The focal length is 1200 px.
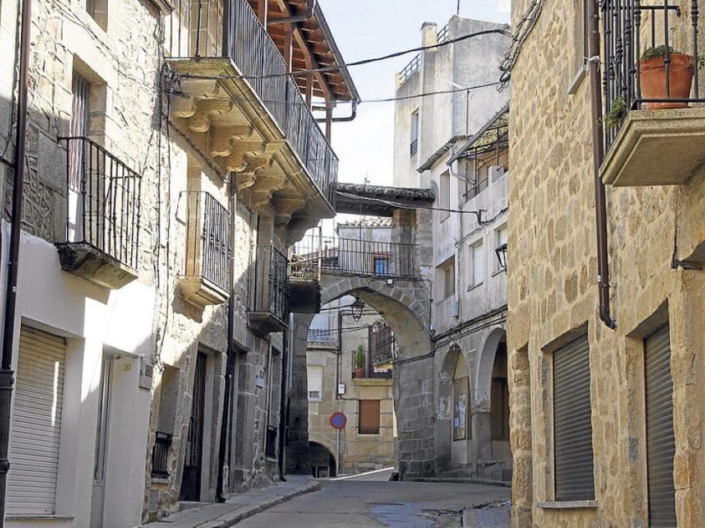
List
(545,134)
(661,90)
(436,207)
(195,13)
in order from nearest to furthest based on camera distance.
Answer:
(661,90)
(545,134)
(195,13)
(436,207)

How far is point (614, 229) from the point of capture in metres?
8.67

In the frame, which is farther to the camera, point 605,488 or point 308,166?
point 308,166

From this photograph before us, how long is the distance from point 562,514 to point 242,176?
8.60 meters

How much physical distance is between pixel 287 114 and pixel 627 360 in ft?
33.8

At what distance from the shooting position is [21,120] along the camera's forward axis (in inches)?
392

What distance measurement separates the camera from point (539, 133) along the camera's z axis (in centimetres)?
1142

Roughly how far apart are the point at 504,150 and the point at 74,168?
17071 millimetres

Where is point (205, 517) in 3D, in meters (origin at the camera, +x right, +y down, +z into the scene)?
(-1.72, 2.97, 14.01)

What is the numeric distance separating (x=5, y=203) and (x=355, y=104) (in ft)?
43.7

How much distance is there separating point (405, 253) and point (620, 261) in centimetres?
2377

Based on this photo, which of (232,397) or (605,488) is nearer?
(605,488)

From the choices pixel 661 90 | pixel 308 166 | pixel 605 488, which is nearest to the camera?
pixel 661 90

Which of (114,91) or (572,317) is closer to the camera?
(572,317)

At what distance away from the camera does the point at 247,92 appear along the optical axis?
14727 millimetres

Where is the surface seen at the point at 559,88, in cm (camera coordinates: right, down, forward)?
(183, -155, 1057)

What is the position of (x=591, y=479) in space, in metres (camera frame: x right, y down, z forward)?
(1.95, 1.76, 9.74)

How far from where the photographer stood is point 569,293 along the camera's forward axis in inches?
395

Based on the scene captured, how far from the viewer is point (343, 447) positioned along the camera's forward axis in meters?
47.0

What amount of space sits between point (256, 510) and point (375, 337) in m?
30.0

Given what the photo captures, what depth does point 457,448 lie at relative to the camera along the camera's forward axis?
98.5 feet

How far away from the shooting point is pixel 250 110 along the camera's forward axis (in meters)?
15.3

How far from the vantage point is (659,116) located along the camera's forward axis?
5913mm
